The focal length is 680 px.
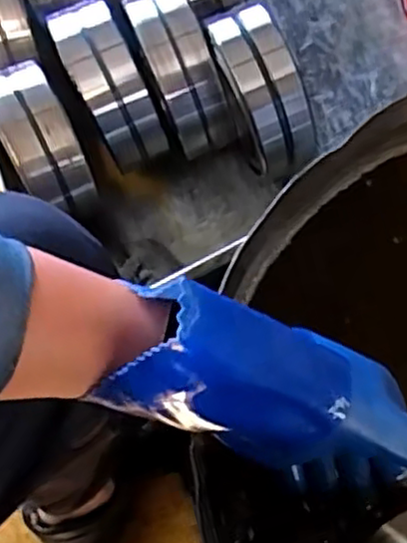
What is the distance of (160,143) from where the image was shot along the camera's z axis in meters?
0.70

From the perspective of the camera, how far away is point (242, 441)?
350 mm

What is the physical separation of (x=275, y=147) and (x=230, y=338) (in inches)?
15.38

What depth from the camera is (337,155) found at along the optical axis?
19.41 inches

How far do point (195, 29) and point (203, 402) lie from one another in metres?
0.45

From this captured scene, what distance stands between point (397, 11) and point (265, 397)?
617mm

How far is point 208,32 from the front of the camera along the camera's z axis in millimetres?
643

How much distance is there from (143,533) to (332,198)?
0.43 meters

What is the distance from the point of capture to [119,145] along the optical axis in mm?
700

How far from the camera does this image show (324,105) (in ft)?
2.48

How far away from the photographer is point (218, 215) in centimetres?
73.3

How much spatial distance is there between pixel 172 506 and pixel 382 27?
59.2cm

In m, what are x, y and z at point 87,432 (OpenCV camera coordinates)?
(-0.072, 0.103, 0.437)

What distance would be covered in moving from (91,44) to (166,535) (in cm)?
50.1

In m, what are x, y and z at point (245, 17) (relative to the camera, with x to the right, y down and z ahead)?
(0.041, -0.226, 0.640)

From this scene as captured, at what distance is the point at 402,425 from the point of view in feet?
1.16

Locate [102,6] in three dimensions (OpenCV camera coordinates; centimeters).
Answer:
(-8.7, -23.6, 66.6)

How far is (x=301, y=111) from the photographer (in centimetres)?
64.7
